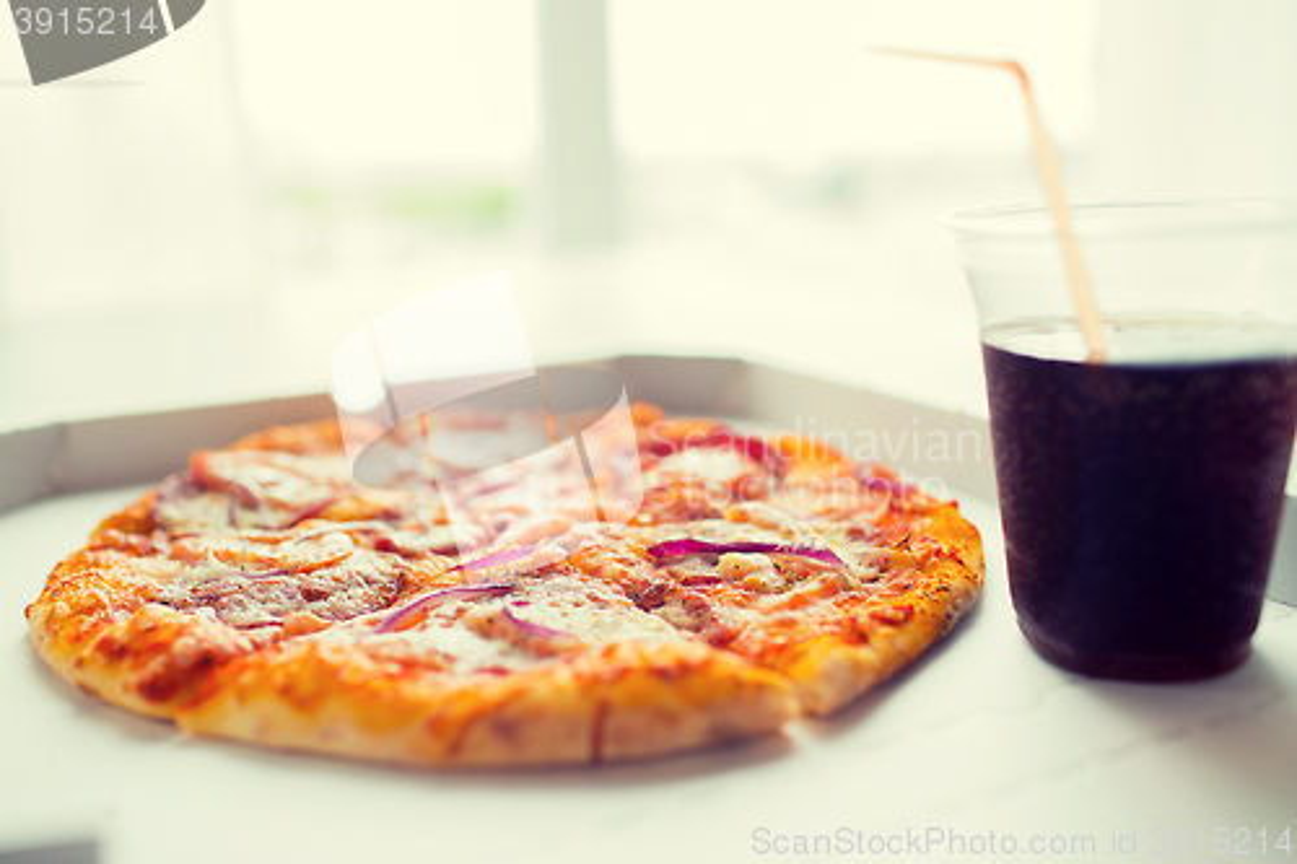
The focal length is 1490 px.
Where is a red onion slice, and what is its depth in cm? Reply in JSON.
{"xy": [737, 548], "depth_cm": 47.8}
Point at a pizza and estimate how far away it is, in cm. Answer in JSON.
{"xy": [509, 592], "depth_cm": 44.8}
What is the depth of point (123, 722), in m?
0.403
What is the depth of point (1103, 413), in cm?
36.2
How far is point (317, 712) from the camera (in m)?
0.380
